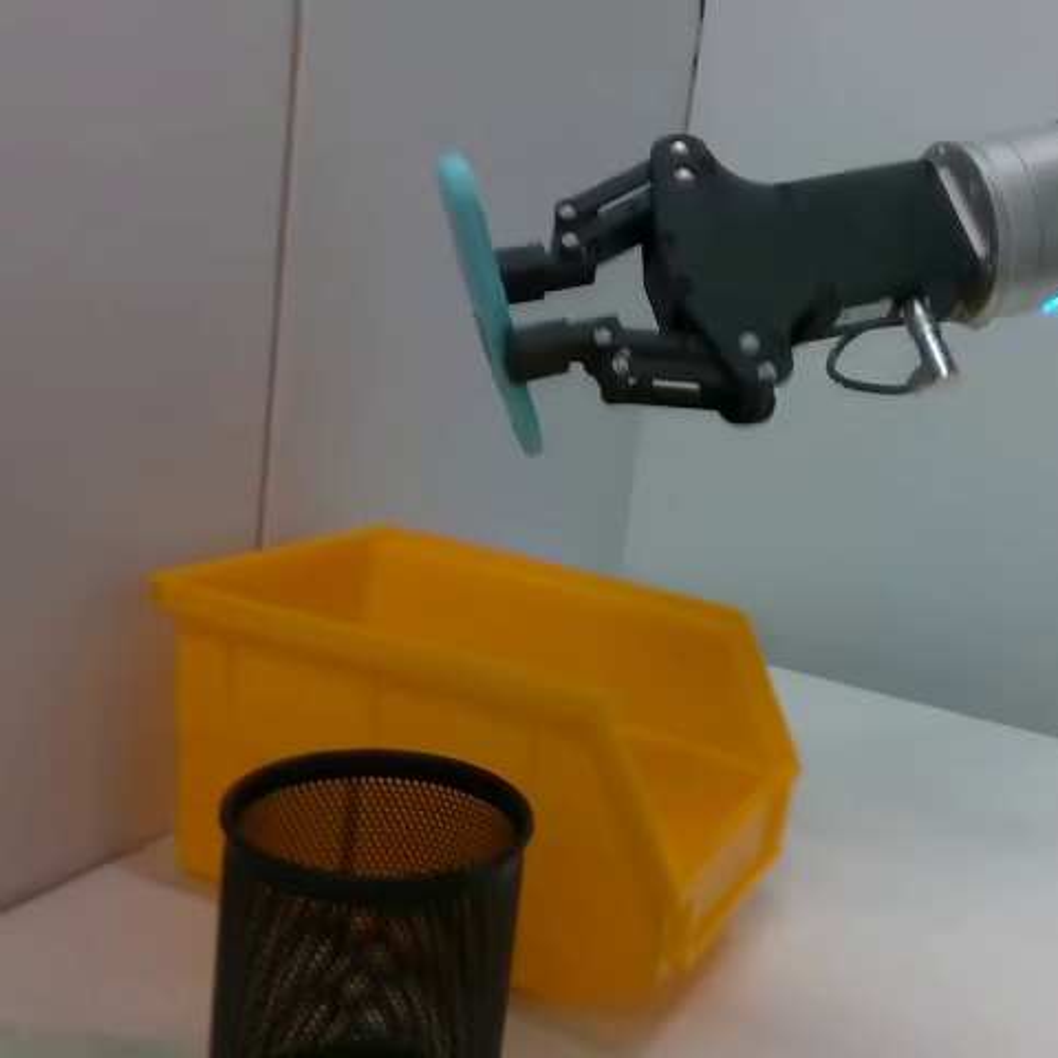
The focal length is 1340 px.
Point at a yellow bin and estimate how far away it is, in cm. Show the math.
Pixel: (682, 792)
Edge pixels: (176, 690), (778, 836)
Size in pixels = sqrt((778 - 176)^2 + (836 - 690)^2) = 619 px
Real size ≈ 23.8 cm
Depth = focal length * real size / size in pixels = 1340 * 23.8 / 619 = 51.5 cm
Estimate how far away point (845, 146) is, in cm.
87.1
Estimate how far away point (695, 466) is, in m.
0.937
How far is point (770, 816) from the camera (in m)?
0.537
